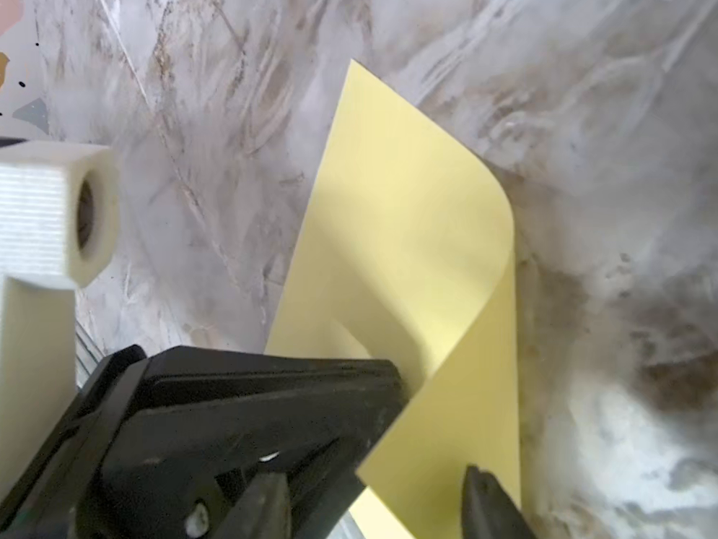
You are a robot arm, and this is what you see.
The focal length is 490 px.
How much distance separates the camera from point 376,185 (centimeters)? 15.8 cm
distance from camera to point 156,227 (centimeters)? 32.0 cm
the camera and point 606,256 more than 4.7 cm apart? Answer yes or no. yes
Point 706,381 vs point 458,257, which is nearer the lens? point 706,381
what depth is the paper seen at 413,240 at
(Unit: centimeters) 15.0 cm
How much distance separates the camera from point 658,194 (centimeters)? 9.7 cm
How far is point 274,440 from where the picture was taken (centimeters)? 13.6 cm
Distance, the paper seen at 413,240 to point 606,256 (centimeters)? 5.8 cm
